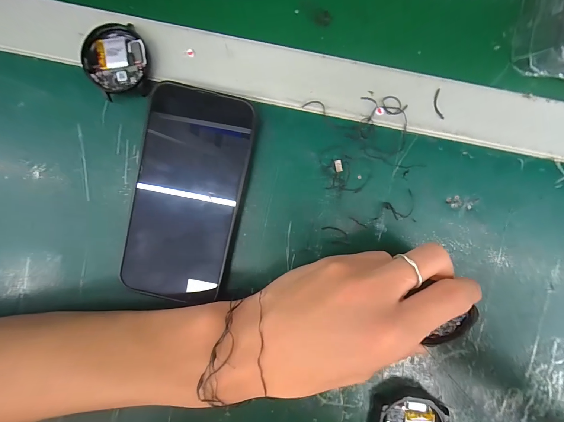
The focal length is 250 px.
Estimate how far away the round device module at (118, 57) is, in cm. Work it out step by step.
Edges: (111, 23), (111, 101)
Actual size ≈ 5.4 cm
Size in pixels = 101 − 23 = 78 px
Depth = focal length × actual size ÷ size in pixels = 250 × 5.4 ÷ 78 = 17.3 cm
